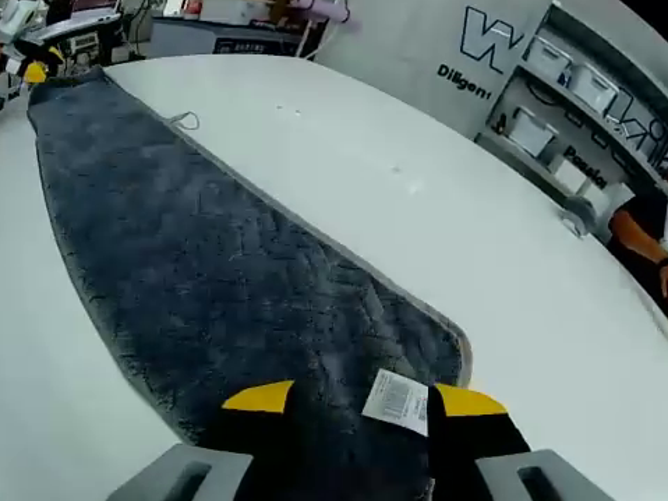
(1) Check which of the white care label seen at (399, 401) and the towel seen at (195, 277) is farther from the camera.
[1] the white care label
[2] the towel
Solution: 2
(2) Where along the depth axis is point (587, 348), counting from the camera?
[1] 257 mm
[2] 126 mm
[3] 525 mm
[4] 1071 mm
Solution: 1
(3) I need to know: is point (487, 261) over 200 mm from the camera?
[1] No
[2] Yes
Solution: 2
(4) I'd like to know which is nearer the camera: point (534, 191) or point (444, 16).
[1] point (444, 16)
[2] point (534, 191)
Solution: 2
